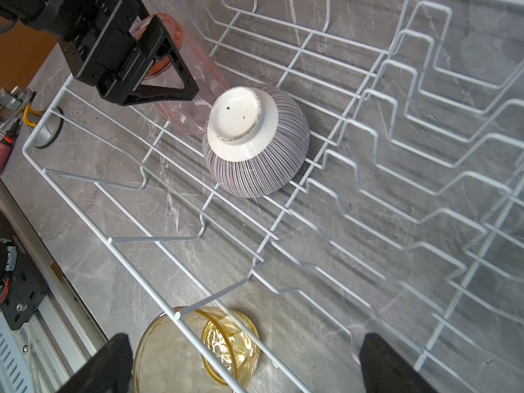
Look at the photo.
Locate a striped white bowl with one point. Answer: (x=257, y=147)
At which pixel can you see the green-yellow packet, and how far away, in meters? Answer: I can't find the green-yellow packet in this picture.
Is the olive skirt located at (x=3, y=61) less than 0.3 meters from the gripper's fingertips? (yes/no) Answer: I can't tell, because I don't see any olive skirt.
